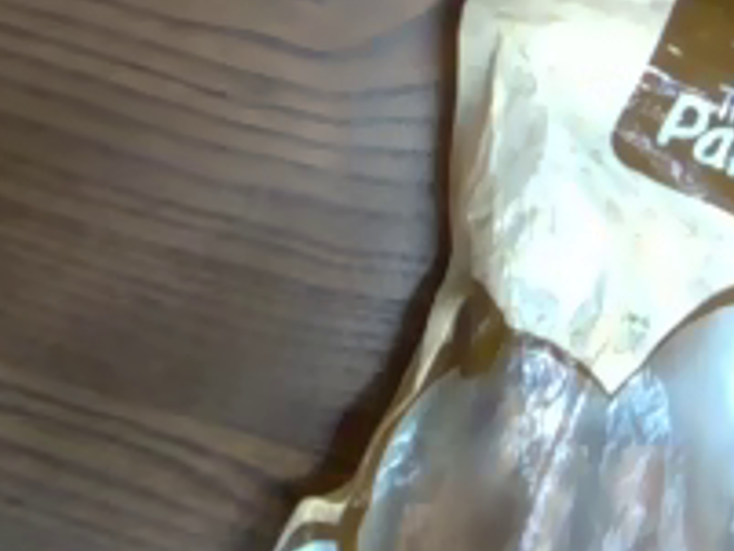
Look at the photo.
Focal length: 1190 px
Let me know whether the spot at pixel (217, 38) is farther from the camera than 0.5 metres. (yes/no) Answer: no
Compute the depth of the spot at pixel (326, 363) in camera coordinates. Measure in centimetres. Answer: 30 centimetres
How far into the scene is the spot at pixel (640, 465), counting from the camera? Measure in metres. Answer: 0.28 metres
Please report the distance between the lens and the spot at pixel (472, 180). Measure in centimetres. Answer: 27 centimetres
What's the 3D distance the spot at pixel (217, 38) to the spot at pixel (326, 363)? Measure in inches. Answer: 3 inches
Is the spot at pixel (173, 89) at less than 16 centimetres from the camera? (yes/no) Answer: no
